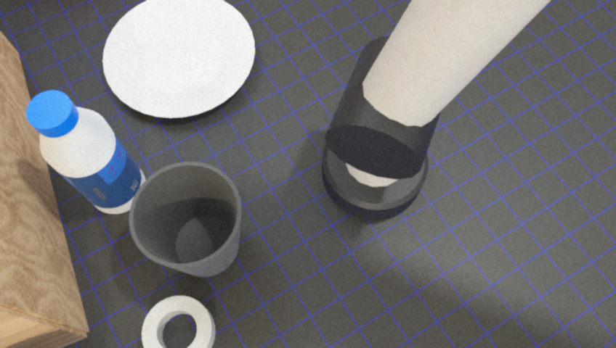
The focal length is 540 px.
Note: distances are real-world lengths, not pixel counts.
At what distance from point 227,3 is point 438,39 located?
343 mm

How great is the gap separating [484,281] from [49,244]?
360 millimetres

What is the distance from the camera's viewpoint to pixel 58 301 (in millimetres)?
404

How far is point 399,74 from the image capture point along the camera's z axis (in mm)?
308

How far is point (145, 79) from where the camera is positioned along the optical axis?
535 mm

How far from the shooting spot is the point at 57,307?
15.67 inches

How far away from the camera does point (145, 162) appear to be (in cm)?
50.3

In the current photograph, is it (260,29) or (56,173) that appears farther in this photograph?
(260,29)

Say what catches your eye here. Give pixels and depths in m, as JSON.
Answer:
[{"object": "bottle", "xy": [85, 151], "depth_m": 0.387}, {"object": "cup", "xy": [187, 218], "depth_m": 0.472}, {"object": "plate", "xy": [178, 56], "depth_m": 0.545}]

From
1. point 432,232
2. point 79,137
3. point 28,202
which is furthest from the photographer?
point 432,232

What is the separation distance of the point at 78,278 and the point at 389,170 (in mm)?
280

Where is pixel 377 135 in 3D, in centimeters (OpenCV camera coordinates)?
(4.5, -2.5, 34.9)

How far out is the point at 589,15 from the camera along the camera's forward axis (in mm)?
570

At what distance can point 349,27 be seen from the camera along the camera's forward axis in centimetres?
56.4

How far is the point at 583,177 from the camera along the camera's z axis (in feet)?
1.631

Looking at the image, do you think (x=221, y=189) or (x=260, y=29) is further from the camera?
(x=260, y=29)

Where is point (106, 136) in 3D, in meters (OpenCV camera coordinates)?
(-0.150, -0.028, 0.400)

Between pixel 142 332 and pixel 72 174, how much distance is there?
0.442ft
